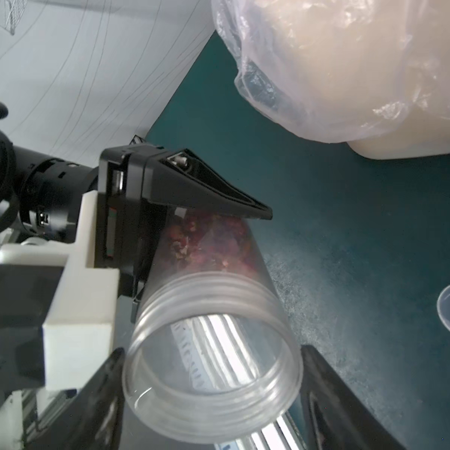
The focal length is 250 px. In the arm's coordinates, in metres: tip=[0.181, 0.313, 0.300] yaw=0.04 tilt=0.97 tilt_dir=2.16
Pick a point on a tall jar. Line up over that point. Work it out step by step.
Tall jar: at (230, 296)
Where the gripper would land: (351, 325)
Gap right in the image ≈ 0.014 m (measured parallel to the ground, though from here the point appears left of the landing spot)
Gap up in the image ≈ 0.022 m
Image right, in the arm's axes = (cos(yaw), sin(yaw)) = (cos(0.04), sin(0.04)) = (0.999, 0.040)
Image up, in the arm's axes = (-sin(yaw), cos(yaw)) = (-0.040, 0.999)
Move = gap right × image right + gap up × image up = 0.014 × (0.999, 0.040) + 0.022 × (-0.040, 0.999) = (0.013, 0.023) m
New position = tip + move = (0.181, 0.313) + (0.013, 0.023) = (0.194, 0.336) m
Distance to move = √(0.013² + 0.023²) = 0.026 m
Lined up to begin with (within 0.02 m)? 0.026 ≥ 0.02, so no
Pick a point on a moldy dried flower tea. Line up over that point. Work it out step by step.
Moldy dried flower tea: at (215, 233)
Where the gripper would land: (351, 325)
Gap right in the image ≈ -0.013 m
Gap up in the image ≈ 0.054 m
Image right, in the arm's axes = (cos(yaw), sin(yaw)) = (cos(0.04), sin(0.04)) = (0.999, 0.040)
Image up, in the arm's axes = (-sin(yaw), cos(yaw)) = (-0.040, 0.999)
Move = gap right × image right + gap up × image up = -0.013 × (0.999, 0.040) + 0.054 × (-0.040, 0.999) = (-0.015, 0.053) m
New position = tip + move = (0.181, 0.313) + (-0.015, 0.053) = (0.166, 0.366) m
Distance to move = √((-0.015)² + 0.053²) = 0.055 m
Lined up to begin with (within 0.02 m)? 0.055 ≥ 0.02, so no
